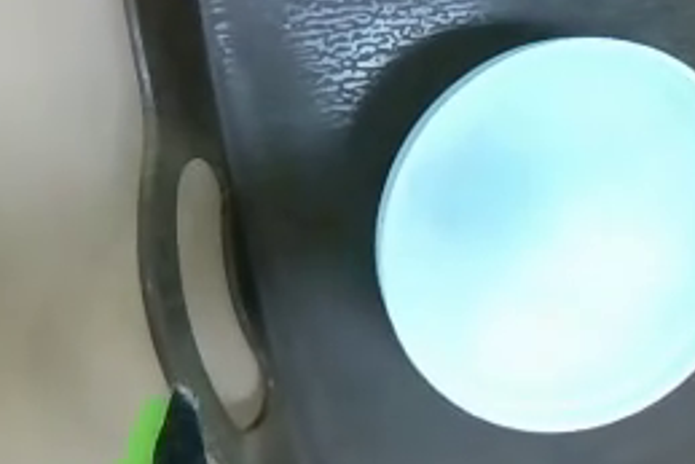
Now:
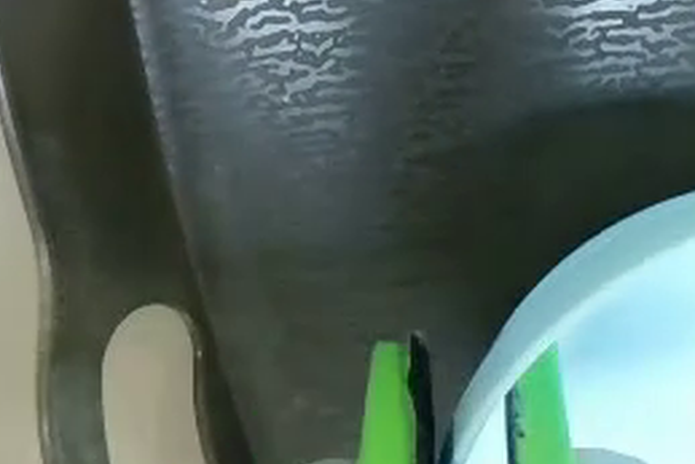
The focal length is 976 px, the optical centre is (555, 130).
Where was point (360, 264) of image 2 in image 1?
[328, 137]
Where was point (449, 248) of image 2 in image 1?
[383, 124]
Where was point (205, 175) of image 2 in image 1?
[232, 80]
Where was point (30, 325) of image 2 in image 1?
[100, 197]
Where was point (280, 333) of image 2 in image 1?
[275, 188]
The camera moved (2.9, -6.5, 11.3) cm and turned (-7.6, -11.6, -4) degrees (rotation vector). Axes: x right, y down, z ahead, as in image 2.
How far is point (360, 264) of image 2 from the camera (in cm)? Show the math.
In image 1: (328, 137)
Lens distortion: small
Corrected for the turn = (328, 137) rotated by (7.6, 11.6, 4) degrees = (533, -1)
Disparity in y = -1 - 264 = -265 px
Pixels from centre = -1 - 130 = -131 px
Depth = (focal length * move down - pixels from centre * move ahead) / disparity = (976 * (-6.5) - (-131) * 11.3) / (-265) = (-6344 - (-1480.3)) / (-265) = -4863.7 / (-265) = 18.4 cm
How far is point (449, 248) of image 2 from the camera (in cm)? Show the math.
In image 1: (383, 124)
Lens distortion: small
Corrected for the turn = (383, 124) rotated by (7.6, 11.6, 4) degrees = (587, -11)
Disparity in y = -11 - 248 = -259 px
Pixels from centre = -11 - 130 = -141 px
Depth = (focal length * move down - pixels from centre * move ahead) / disparity = (976 * (-6.5) - (-141) * 11.3) / (-259) = (-6344 - (-1593.3)) / (-259) = -4750.7 / (-259) = 18.3 cm
